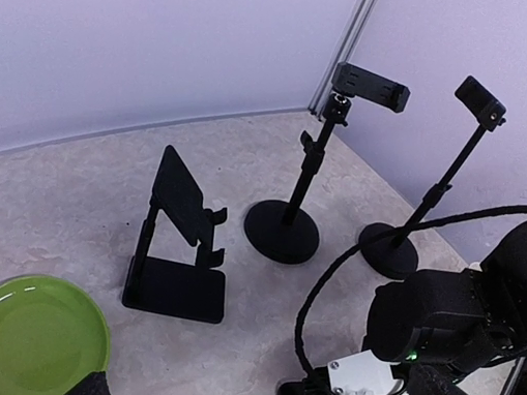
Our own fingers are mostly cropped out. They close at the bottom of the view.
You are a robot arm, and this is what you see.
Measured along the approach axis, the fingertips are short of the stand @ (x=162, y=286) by 259 mm.
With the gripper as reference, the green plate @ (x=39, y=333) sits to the left.
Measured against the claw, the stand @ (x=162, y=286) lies left.
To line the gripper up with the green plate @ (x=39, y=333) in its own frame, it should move 217 mm left and 158 mm down.
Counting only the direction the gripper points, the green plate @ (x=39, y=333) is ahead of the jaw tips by 164 mm.
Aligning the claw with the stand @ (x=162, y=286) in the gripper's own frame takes 105 mm left and 163 mm down.
